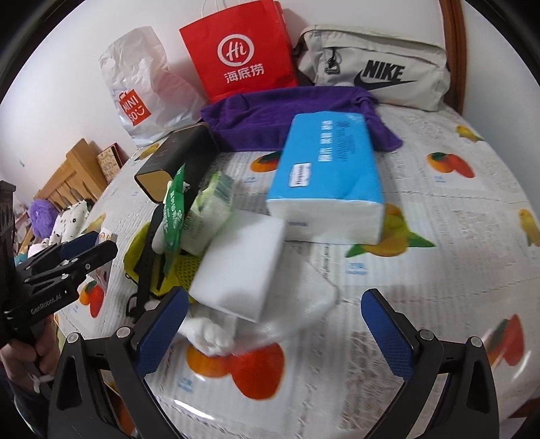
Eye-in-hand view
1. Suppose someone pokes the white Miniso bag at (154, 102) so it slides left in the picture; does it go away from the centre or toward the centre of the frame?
away from the centre
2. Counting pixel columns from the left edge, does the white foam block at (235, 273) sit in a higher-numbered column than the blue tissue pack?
no
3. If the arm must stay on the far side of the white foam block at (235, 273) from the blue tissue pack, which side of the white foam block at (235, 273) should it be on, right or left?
left
